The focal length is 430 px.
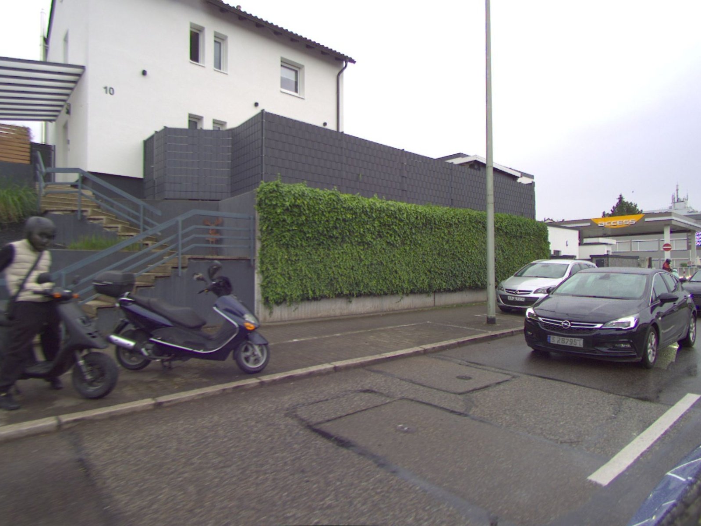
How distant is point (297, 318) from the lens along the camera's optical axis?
1013cm

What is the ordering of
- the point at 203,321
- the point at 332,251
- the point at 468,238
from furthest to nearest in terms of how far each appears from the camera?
the point at 468,238 → the point at 332,251 → the point at 203,321

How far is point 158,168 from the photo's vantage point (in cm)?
1134

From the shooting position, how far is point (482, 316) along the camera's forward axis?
1125cm

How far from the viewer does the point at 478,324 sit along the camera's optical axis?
9764 mm

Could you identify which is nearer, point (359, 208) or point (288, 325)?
point (288, 325)

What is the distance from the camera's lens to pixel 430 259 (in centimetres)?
1298

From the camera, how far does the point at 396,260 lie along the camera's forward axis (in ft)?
39.4

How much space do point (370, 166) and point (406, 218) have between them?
5.81 ft

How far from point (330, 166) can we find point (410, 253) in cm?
329

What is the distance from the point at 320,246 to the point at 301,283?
101cm

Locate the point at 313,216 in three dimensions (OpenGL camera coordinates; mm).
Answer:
(-851, 1032, -10022)

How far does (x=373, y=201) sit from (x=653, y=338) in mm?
6659

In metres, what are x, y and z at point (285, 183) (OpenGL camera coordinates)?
(-1.57, 1.84, -10.30)

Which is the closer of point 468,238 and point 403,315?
point 403,315

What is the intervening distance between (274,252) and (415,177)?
6295 mm

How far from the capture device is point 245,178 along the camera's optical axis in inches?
422

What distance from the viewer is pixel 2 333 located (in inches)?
162

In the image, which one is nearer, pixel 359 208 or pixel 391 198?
pixel 359 208

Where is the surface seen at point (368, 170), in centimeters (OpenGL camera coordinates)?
(51, 252, -1236)

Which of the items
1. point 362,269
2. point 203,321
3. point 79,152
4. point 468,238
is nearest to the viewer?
point 203,321

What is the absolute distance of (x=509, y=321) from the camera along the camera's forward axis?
1045cm

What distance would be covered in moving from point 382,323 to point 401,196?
4.88 m
